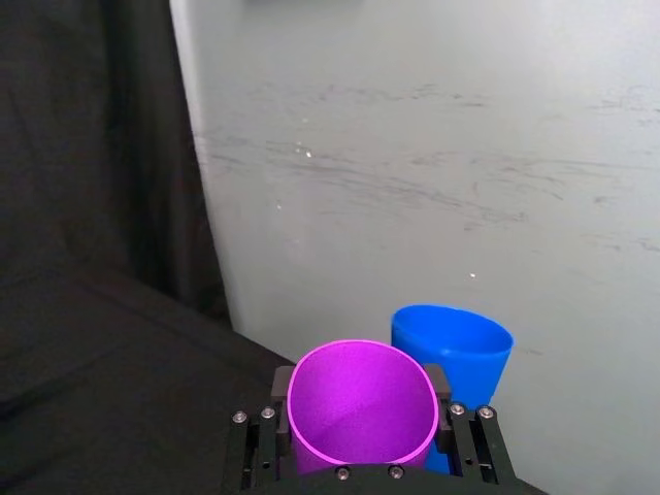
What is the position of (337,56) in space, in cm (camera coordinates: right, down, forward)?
(1.3, -29.9, 62.8)

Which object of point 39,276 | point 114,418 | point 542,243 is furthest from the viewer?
point 39,276

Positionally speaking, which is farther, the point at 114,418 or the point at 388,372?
the point at 114,418

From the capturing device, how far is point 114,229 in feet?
2.526

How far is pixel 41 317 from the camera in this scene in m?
0.561

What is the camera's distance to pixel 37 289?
0.637 meters

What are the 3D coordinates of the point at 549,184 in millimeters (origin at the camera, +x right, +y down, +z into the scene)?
(267, -78, 490)

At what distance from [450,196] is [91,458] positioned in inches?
20.13

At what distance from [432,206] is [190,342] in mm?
384

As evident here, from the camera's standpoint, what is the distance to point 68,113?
0.669 metres

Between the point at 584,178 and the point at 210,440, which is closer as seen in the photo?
the point at 210,440

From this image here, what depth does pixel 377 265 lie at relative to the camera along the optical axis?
70.0 cm

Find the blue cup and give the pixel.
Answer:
(461, 348)

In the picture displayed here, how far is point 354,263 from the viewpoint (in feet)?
2.408

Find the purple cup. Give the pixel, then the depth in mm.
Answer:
(359, 404), 169 mm

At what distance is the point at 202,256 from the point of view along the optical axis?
2.986 ft

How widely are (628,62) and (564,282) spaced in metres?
0.254

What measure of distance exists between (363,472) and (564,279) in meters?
0.500

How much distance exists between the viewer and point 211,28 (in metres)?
0.791
